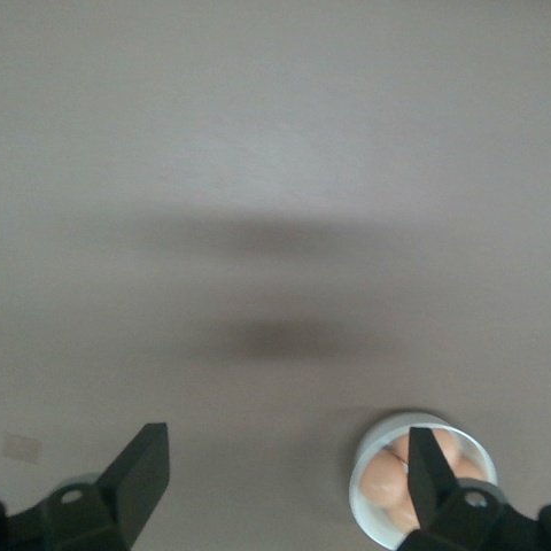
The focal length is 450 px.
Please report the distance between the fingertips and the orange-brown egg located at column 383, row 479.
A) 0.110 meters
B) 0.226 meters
B) 0.226 meters
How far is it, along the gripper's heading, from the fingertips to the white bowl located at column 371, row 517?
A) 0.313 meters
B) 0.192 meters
B) 0.192 meters
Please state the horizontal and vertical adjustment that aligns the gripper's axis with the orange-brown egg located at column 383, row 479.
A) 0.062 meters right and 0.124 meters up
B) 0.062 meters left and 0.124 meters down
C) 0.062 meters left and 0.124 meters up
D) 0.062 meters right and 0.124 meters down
D) 0.062 meters right and 0.124 meters down
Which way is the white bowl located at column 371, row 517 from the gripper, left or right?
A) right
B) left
A) right
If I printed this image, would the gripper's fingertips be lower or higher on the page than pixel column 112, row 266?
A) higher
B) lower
B) lower
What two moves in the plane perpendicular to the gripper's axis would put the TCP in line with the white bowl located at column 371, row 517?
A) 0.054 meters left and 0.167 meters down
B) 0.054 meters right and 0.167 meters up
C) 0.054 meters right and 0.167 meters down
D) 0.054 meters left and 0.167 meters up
C) 0.054 meters right and 0.167 meters down
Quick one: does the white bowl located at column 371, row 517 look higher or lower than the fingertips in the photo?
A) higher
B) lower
B) lower
